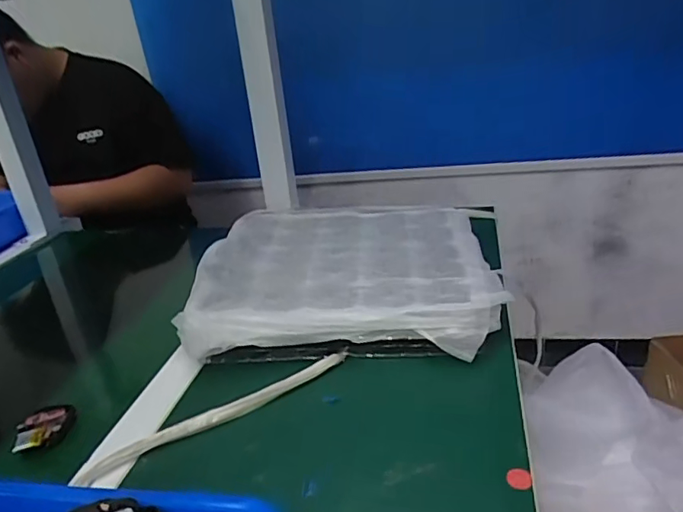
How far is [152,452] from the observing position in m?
0.41

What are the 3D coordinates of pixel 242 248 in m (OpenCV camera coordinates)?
(-0.111, -0.008, 0.598)

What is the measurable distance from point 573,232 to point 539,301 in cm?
18.1

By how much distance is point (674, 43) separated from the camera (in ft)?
2.16

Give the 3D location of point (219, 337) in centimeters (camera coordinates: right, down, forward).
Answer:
(-10.7, 7.2, 47.1)

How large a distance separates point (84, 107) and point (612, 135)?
0.99m

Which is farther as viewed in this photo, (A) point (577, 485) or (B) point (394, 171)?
(B) point (394, 171)

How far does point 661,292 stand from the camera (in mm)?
1108

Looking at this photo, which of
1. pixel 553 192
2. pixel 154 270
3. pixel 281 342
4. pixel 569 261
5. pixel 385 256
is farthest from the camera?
pixel 154 270

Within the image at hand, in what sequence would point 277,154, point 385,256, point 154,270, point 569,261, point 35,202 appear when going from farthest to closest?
point 154,270
point 569,261
point 35,202
point 277,154
point 385,256

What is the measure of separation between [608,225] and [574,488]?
1.951 ft

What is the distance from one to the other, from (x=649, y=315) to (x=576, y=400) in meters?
0.65

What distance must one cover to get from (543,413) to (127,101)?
37.85 inches

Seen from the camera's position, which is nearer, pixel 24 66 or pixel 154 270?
pixel 24 66

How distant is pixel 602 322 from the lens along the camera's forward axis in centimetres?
116.8

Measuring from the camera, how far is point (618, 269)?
3.556ft

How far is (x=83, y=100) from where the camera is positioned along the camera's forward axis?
108.8cm

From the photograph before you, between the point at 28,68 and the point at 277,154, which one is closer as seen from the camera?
the point at 277,154

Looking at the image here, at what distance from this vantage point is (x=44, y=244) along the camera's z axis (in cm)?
87.2

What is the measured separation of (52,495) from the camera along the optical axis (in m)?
0.34

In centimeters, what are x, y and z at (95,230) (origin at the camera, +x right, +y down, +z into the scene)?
(-51.5, -5.3, 111.6)

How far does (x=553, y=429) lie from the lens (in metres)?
0.62

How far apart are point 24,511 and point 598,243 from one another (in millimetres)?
1024
